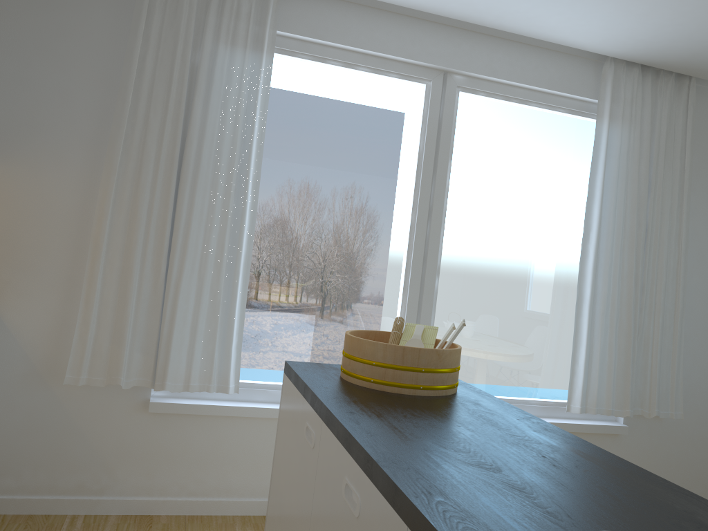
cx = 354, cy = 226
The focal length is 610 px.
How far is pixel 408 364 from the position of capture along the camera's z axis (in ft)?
5.85

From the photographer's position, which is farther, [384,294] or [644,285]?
[644,285]

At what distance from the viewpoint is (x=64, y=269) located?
2.87m

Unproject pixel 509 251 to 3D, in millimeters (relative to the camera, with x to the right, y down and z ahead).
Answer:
(921, 144, 3614)

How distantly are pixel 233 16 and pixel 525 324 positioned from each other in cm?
237

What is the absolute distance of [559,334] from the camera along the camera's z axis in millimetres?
3688

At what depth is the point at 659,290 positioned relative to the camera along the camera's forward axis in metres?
3.68

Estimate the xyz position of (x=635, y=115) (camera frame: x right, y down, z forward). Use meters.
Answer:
(1.70, -0.67, 3.69)

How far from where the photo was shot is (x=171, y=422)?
9.78 feet

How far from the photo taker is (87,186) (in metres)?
2.91

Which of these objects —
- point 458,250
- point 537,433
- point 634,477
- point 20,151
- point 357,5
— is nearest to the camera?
point 634,477

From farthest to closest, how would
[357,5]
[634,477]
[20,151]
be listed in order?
[357,5]
[20,151]
[634,477]

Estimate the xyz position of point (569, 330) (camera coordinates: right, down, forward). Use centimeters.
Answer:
(130, 63, 371)

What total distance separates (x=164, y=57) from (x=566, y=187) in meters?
2.41

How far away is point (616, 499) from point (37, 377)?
8.56 feet

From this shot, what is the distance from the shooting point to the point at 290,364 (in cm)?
204

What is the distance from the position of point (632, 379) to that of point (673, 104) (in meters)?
1.70

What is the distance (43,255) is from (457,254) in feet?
7.04

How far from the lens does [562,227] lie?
371cm

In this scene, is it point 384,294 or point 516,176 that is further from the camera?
point 516,176

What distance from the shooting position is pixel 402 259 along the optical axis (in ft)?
11.3

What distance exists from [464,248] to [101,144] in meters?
2.01

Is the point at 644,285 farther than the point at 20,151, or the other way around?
the point at 644,285
